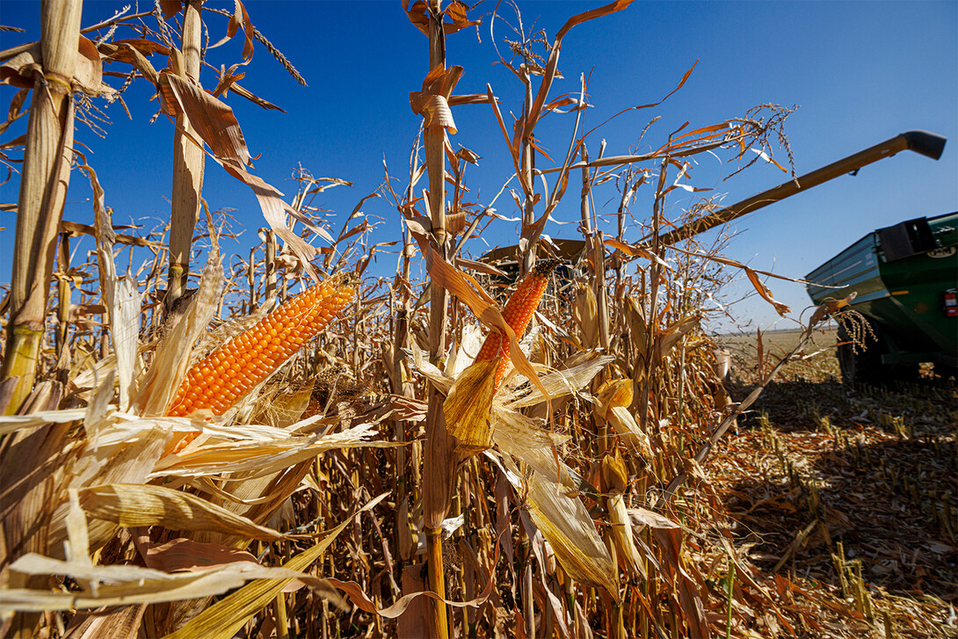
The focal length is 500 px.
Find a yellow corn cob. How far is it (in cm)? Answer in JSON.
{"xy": [258, 349], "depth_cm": 37.5}
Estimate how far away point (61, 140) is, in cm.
27.1
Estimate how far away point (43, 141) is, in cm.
26.6
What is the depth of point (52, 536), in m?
0.262
